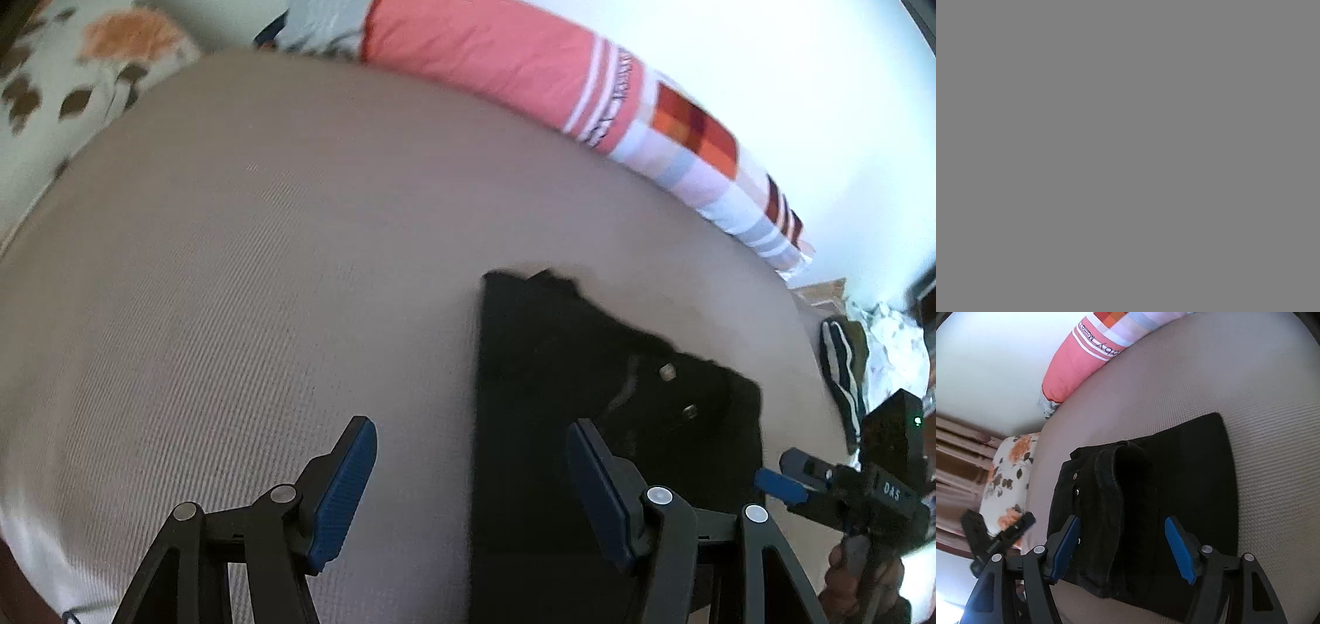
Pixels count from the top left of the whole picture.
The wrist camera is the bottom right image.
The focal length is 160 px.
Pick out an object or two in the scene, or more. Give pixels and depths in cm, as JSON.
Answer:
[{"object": "floral pillow", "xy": [1008, 482], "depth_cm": 61.3}, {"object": "pants", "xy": [1187, 482], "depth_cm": 14.2}]

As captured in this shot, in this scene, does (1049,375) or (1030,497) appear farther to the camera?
(1030,497)

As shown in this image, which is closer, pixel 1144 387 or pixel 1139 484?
pixel 1139 484

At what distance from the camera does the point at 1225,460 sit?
0.120m

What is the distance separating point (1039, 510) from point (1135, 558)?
1.338 ft

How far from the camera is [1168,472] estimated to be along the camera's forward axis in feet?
0.521

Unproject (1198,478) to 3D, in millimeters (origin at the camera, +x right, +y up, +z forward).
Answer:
(64, -9, 135)

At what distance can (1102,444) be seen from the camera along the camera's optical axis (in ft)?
0.892

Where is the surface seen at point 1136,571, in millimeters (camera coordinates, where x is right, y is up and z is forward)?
(11, -109, 141)

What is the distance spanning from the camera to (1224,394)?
14.2 centimetres

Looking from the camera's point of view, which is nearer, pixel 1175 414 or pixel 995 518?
pixel 1175 414

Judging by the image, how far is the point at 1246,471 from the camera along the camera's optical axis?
112 mm

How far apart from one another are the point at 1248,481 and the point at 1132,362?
1.059ft

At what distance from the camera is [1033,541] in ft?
1.386

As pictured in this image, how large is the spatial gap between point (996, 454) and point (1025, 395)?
426mm

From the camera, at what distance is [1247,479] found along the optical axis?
0.109m

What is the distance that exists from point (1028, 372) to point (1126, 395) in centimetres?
53.1

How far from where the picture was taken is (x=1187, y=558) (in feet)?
0.225
